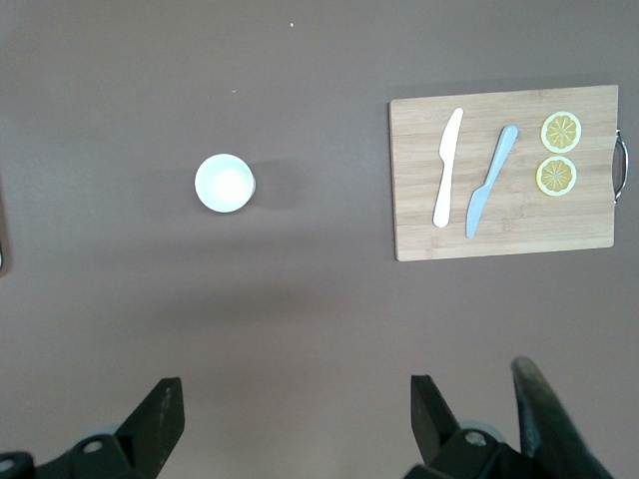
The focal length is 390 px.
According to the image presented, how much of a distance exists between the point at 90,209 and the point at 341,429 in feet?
1.75

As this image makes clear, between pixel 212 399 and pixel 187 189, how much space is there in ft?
1.12

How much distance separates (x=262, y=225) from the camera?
595 millimetres

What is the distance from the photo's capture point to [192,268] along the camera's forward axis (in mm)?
604

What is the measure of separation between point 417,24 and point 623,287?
0.51 metres

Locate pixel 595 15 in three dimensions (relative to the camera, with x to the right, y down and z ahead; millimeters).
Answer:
(393, -325, 551)

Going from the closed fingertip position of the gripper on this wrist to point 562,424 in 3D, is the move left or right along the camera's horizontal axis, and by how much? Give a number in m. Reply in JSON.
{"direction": "right", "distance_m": 0.078}

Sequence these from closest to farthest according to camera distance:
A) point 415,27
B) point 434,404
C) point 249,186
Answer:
point 434,404
point 249,186
point 415,27

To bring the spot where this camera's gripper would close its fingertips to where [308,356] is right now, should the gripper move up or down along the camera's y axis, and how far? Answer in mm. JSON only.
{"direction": "down", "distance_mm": 125}

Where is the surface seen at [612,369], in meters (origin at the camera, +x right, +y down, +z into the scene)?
(0.467, 0.207, 0.614)

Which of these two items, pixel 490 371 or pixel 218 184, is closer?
pixel 218 184

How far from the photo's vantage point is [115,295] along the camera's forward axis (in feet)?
2.00

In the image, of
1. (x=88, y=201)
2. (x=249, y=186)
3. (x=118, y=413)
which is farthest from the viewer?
(x=118, y=413)

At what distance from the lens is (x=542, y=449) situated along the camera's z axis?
98mm

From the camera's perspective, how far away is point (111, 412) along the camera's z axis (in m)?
0.63

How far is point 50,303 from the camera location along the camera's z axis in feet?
2.01

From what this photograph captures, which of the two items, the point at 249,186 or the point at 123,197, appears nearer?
the point at 249,186

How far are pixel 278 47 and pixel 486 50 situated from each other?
30.5cm

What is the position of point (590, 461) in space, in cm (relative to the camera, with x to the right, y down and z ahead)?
(6.5, 5.3, 9.2)

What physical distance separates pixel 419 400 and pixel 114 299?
60.1 cm

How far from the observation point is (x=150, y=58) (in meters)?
0.57

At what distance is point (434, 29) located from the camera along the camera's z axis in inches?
21.90

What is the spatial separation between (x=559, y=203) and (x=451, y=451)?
581 mm

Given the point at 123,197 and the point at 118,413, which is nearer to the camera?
the point at 123,197

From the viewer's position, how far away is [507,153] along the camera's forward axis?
56.0 cm

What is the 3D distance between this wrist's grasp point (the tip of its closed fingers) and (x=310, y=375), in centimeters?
48.5

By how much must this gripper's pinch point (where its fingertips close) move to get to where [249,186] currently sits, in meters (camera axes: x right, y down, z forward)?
(-0.085, -0.132, 0.344)
